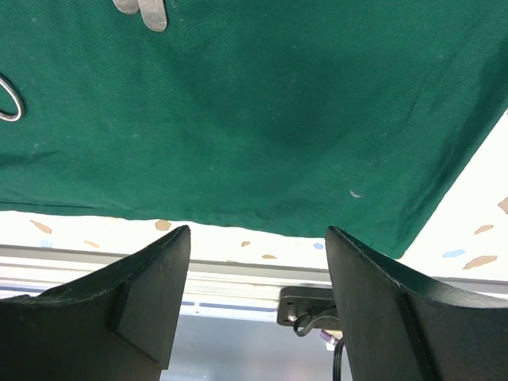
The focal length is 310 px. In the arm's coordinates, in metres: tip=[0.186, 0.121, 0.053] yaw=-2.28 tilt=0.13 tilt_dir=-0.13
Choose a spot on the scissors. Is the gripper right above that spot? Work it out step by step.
Scissors: pixel (4, 117)
Where the gripper would land: (263, 172)
Offset right in the image ≈ -0.138 m
Offset up in the image ≈ 0.033 m
Image right, in the arm's axes = (cos(yaw), sin(yaw)) = (cos(-2.28), sin(-2.28)) = (-0.651, -0.759)
Image up, in the arm's axes = (-sin(yaw), cos(yaw)) = (0.759, -0.651)
Move = offset right × image right + offset up × image up = -0.138 × (-0.651, -0.759) + 0.033 × (0.759, -0.651) = (0.115, 0.083) m
Goal = tip + move = (0.186, 0.121) + (0.115, 0.083) = (0.301, 0.204) m
Length of the move = √(0.115² + 0.083²) = 0.142 m
Lined up (within 0.02 m)? 0.142 ≥ 0.02, so no
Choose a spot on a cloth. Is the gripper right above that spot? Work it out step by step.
Cloth: pixel (297, 117)
Where the gripper would land: (263, 172)
Offset right in the image ≈ 0.016 m
Offset up in the image ≈ 0.036 m
Image right, in the arm's axes = (cos(yaw), sin(yaw)) = (cos(-2.28), sin(-2.28)) = (-0.651, -0.759)
Image up, in the arm's axes = (-sin(yaw), cos(yaw)) = (0.759, -0.651)
Move = offset right × image right + offset up × image up = 0.016 × (-0.651, -0.759) + 0.036 × (0.759, -0.651) = (0.017, -0.036) m
Goal = tip + move = (0.186, 0.121) + (0.017, -0.036) = (0.203, 0.085) m
Length of the move = √(0.017² + (-0.036)²) = 0.040 m
Lined up (within 0.02 m)? 0.040 ≥ 0.02, so no
